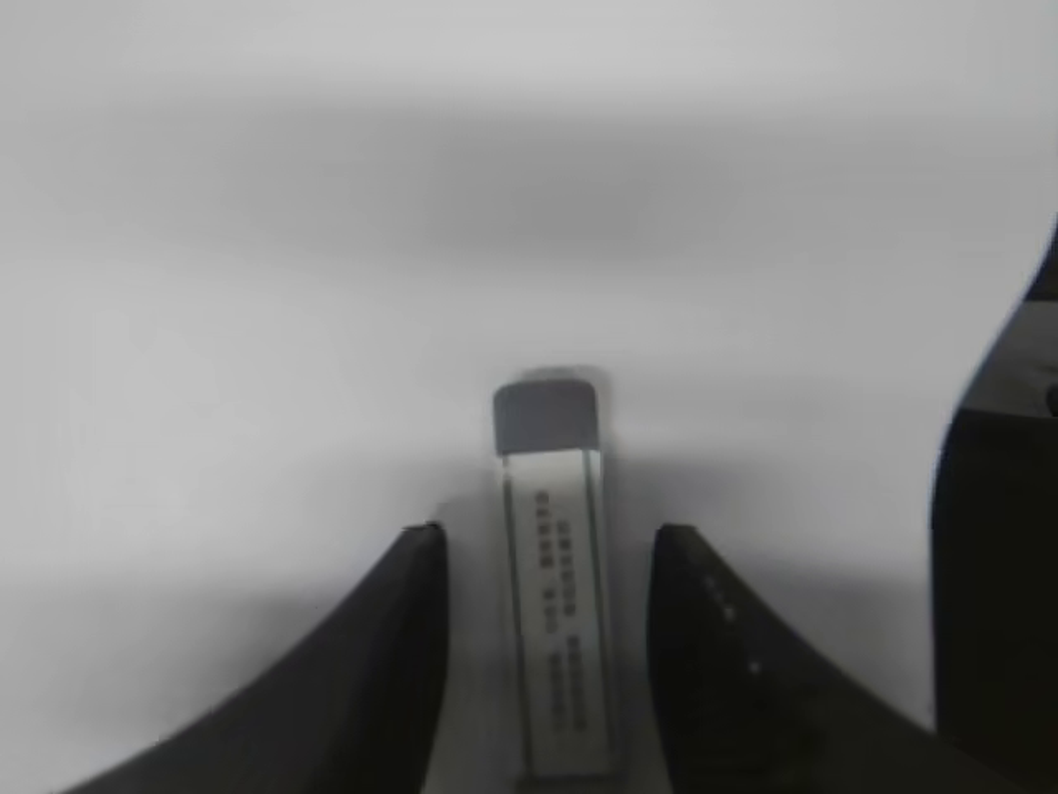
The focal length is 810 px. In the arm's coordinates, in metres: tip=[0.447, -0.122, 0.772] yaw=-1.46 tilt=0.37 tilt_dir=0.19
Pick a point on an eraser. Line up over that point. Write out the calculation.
Eraser: pixel (554, 579)
Going straight down, the gripper lands at: (544, 582)
Error right in the picture ~ 0.001 m
Error up in the picture ~ 0.001 m
Picture right, in the arm's axes = (cos(yaw), sin(yaw)) = (cos(-1.46), sin(-1.46)) = (0.111, -0.994)
Picture up, in the arm's axes = (-sin(yaw), cos(yaw)) = (0.994, 0.111)
Move = error right * picture right + error up * picture up = 0.001 * (0.111, -0.994) + 0.001 * (0.994, 0.111) = (0.001, -0.001) m
New position = tip + move = (0.447, -0.122) + (0.001, -0.001) = (0.448, -0.123) m
Distance to move = sqrt(0.001**2 + (-0.001)**2) = 0.001 m
Already lined up (within 0.02 m)? 0.001 < 0.02, so yes
